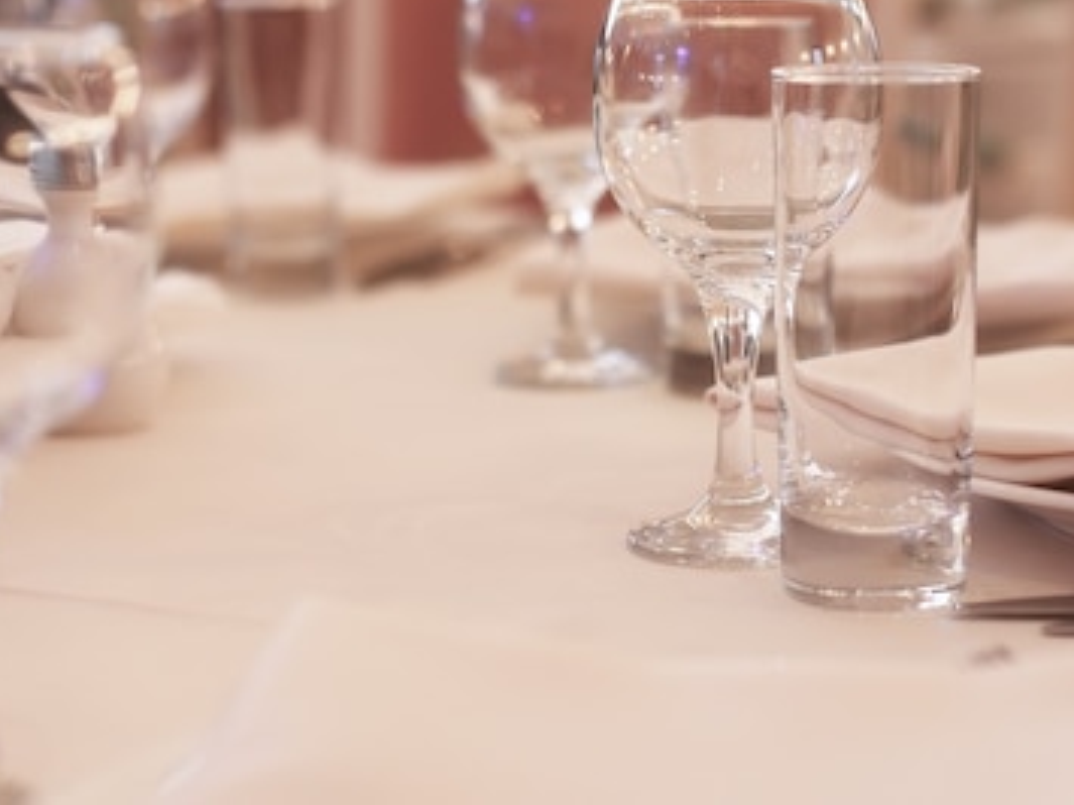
Judging by the image, how wide do you think the water glass at (878, 340) is?
[a] 12.3 cm [b] 5.7 cm [c] 2.7 cm
b

What depth would a depth sensor at the camera report for the water glass at (878, 340)?
[a] 184.9 cm [b] 104.3 cm
b

Pick the larger object: the water glass at (878, 340) or the salt shaker at (71, 289).
[a] the water glass [b] the salt shaker
a

need distance the water glass at (878, 340) to the wine glass at (718, 192)
[a] 2.1 cm [b] 8.6 cm [c] 4.2 cm
b

what depth is the wine glass at (718, 192) at
[a] 109.9 cm [b] 56.9 cm
a

Say the depth of the salt shaker at (71, 289).
[a] 88.6 cm [b] 62.6 cm [c] 44.2 cm [d] 31.2 cm
a

